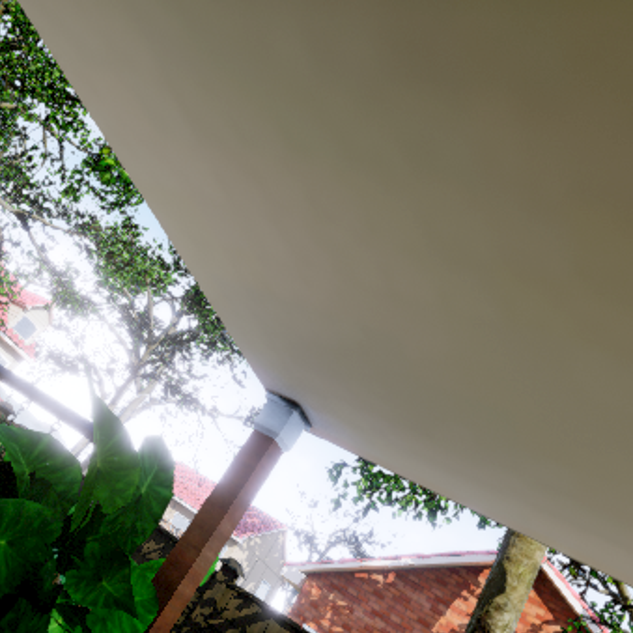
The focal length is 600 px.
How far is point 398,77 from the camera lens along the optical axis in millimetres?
1073

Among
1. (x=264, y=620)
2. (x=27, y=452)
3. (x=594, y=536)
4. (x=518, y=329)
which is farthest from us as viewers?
(x=264, y=620)

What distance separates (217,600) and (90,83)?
8.06m

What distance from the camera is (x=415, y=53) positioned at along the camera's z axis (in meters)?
1.01

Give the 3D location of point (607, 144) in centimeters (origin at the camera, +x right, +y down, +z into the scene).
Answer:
(48, -29, 96)

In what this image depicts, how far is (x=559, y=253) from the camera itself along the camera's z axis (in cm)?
122

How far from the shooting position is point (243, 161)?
158cm

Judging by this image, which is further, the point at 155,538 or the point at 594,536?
the point at 155,538

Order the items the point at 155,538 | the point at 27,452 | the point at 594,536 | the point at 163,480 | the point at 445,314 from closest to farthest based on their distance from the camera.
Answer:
1. the point at 445,314
2. the point at 27,452
3. the point at 594,536
4. the point at 163,480
5. the point at 155,538

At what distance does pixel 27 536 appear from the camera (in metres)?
1.84

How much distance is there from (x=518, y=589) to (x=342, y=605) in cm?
1139

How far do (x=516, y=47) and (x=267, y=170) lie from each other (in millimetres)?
792

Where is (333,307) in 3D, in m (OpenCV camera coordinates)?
(0.06, -0.05, 1.96)

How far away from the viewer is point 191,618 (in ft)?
27.6

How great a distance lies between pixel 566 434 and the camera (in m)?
1.78

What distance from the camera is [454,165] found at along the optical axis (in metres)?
1.18

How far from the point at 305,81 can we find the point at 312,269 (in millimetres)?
719

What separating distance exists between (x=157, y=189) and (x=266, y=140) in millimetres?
682

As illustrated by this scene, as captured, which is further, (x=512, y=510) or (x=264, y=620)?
(x=264, y=620)

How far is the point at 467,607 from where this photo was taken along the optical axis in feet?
50.8

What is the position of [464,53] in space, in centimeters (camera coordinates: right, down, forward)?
(25, -45, 96)

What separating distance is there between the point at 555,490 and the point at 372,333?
0.83 metres

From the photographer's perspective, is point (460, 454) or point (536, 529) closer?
point (460, 454)
